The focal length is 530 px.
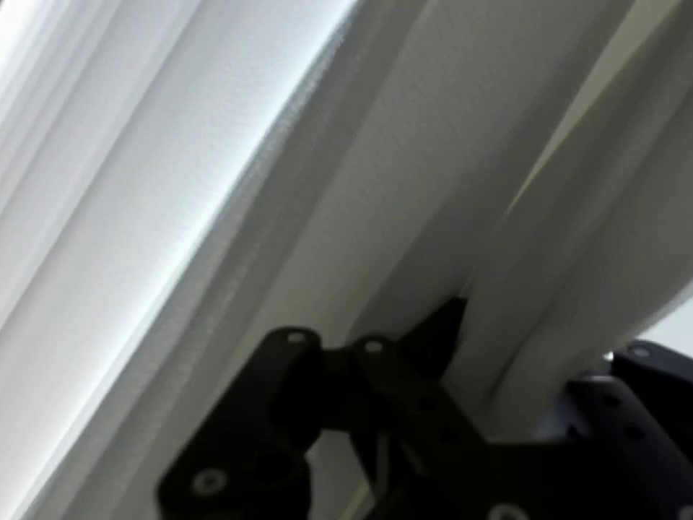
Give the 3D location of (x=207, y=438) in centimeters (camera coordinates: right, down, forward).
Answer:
(-2.4, 3.1, 9.3)

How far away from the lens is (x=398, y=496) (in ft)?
0.273

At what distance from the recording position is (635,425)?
0.290 feet

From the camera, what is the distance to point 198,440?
0.092m

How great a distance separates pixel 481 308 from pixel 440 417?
0.046 m

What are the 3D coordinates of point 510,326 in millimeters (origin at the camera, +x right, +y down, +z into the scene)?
(40, 16, 126)

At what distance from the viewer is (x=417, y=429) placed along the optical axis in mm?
89

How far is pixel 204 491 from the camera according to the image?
82 mm

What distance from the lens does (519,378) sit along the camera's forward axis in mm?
117

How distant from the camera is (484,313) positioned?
0.131 metres

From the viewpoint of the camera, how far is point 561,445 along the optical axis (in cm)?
9.1

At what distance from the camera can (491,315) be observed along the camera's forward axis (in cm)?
12.9

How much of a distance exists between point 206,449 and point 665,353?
10.1cm

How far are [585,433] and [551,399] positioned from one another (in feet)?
0.047

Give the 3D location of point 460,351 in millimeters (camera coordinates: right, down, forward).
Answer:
(28, 22, 127)
